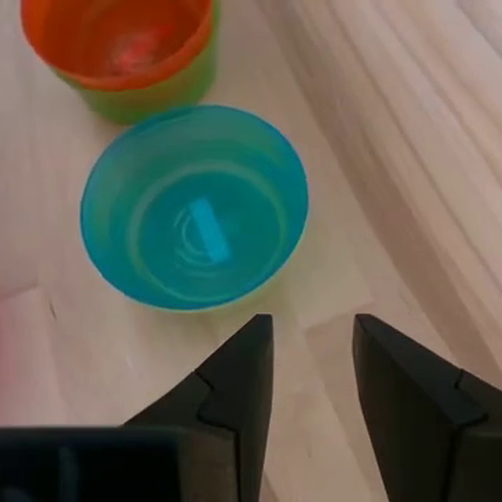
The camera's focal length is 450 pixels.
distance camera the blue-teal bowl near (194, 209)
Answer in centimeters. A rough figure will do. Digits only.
28
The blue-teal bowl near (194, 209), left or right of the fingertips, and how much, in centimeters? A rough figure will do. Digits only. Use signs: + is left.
+6
